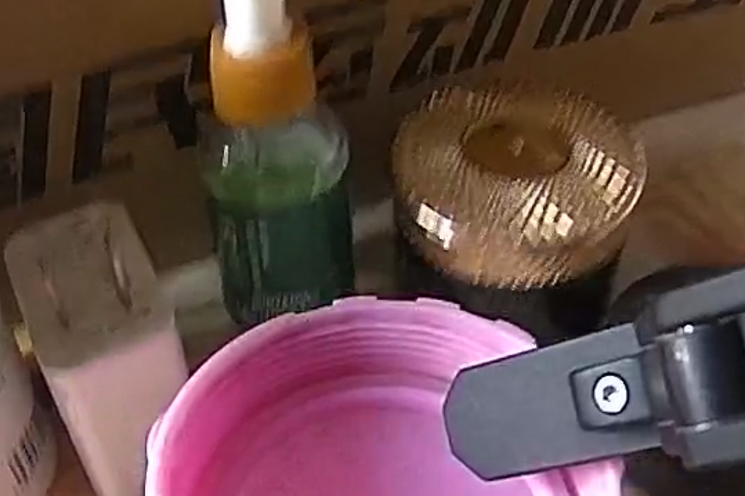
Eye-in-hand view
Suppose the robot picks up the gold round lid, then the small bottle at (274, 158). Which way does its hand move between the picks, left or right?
Left
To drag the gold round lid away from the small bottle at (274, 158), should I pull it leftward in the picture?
No
